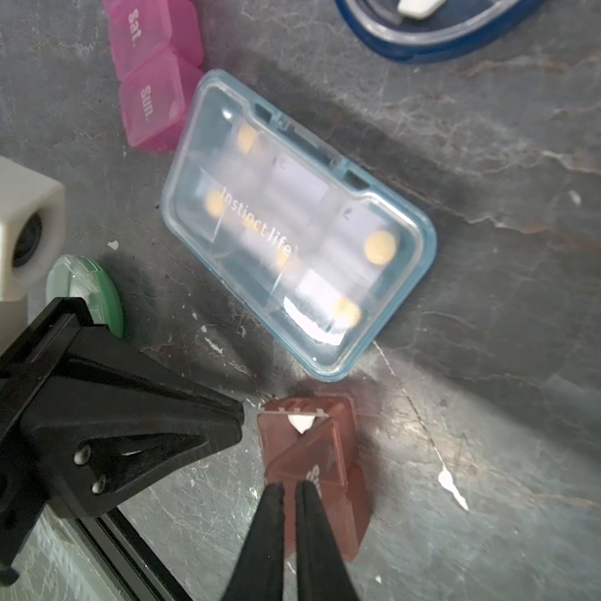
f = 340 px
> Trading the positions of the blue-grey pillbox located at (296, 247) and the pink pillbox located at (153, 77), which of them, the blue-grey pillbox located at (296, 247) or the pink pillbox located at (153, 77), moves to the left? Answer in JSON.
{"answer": "the blue-grey pillbox"}
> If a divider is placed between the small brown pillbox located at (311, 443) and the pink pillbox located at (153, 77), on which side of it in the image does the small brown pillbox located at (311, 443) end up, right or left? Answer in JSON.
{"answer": "right"}
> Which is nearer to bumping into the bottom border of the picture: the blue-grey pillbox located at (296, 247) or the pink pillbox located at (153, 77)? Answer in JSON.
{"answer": "the blue-grey pillbox"}
